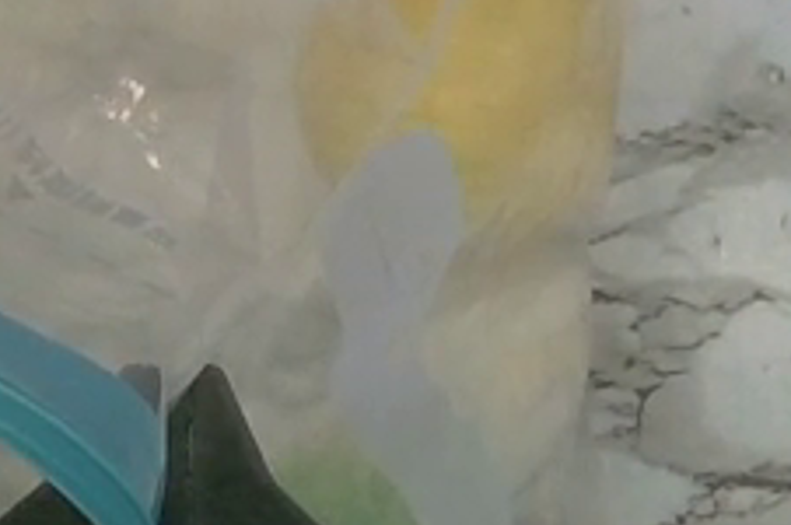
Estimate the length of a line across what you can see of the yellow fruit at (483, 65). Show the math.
Physical size ≈ 8.6 cm
Opposite edges: (305, 42), (614, 83)
Size in pixels = √((614 - 305)² + (83 - 42)²) = 312 px
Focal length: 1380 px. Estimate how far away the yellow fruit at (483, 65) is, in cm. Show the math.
Distance from the camera = focal length · physical size / size in pixels = 1380 · 8.6 / 312 = 38.0 cm
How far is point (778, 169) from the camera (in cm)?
36.4
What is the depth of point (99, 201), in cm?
40.8
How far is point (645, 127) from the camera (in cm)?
37.2
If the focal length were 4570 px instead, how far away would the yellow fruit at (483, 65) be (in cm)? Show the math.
Distance from the camera = focal length · physical size / size in pixels = 4570 · 8.6 / 312 = 126.0 cm
